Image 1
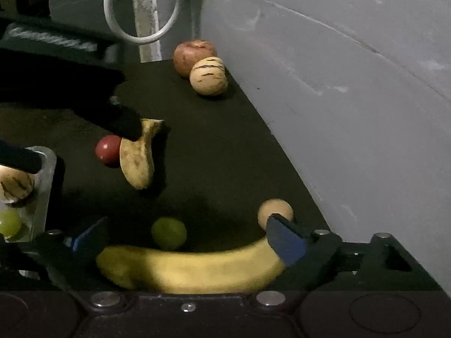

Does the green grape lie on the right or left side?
left

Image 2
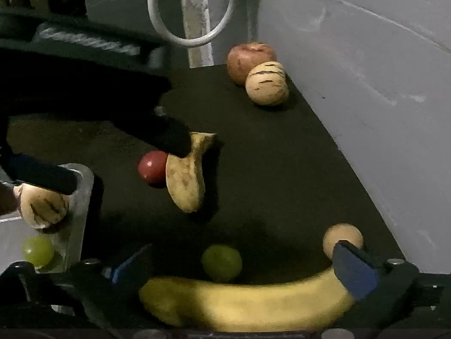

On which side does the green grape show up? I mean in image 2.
left

